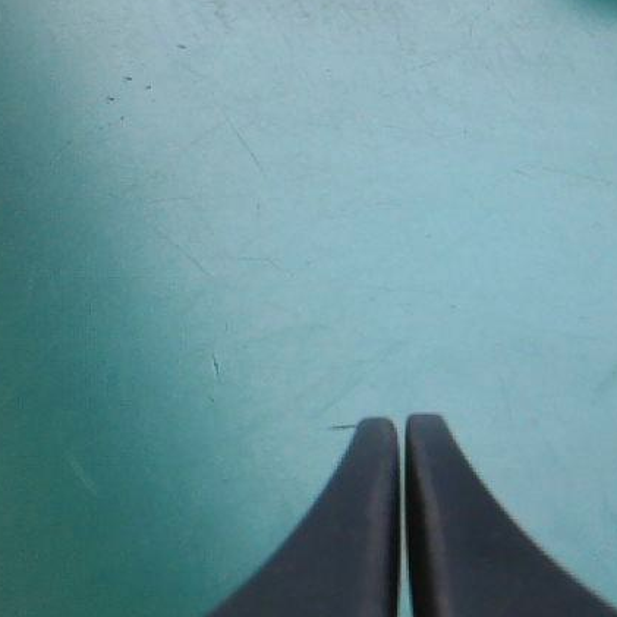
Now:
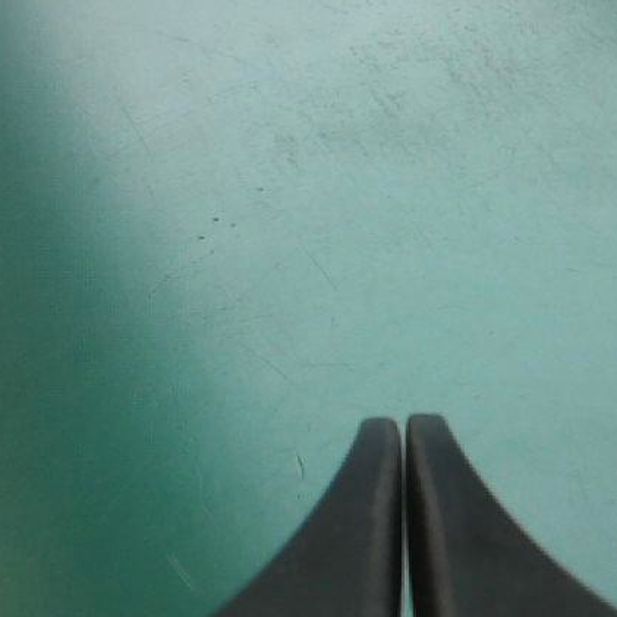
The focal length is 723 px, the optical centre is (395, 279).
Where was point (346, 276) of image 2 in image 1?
[276, 159]
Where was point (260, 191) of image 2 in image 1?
[181, 49]
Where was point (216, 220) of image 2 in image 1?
[128, 79]
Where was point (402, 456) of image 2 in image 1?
on the gripper
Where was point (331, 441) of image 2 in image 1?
[251, 343]
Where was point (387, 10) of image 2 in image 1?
out of view
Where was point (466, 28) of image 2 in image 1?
out of view
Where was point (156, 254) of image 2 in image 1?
[57, 114]
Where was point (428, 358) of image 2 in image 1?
[360, 259]
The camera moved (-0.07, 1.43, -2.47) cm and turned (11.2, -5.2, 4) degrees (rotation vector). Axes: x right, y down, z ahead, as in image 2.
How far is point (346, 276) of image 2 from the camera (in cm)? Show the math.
In image 1: (276, 159)
Lens distortion: small
With the camera's turn undone = (276, 159) rotated by (-11.2, 5.2, -4) degrees = (341, 308)
Disparity in y = 308 - 276 = 32 px
Pixels from centre = 308 - 279 = 29 px
Depth = (focal length * move down - pixels from centre * move ahead) / disparity = (723 * 1.43 - 29 * (-2.47)) / 32 = (1033.89 - (-71.63)) / 32 = 1105.52 / 32 = 34.5 cm
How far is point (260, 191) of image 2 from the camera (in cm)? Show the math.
In image 1: (181, 49)
Lens distortion: small
With the camera's turn undone = (181, 49) rotated by (-11.2, 5.2, -4) degrees = (248, 213)
Disparity in y = 213 - 191 = 22 px
Pixels from centre = 213 - 279 = -66 px
Depth = (focal length * move down - pixels from centre * move ahead) / disparity = (723 * 1.43 - (-66) * (-2.47)) / 22 = (1033.89 - 163.02) / 22 = 870.87 / 22 = 39.6 cm
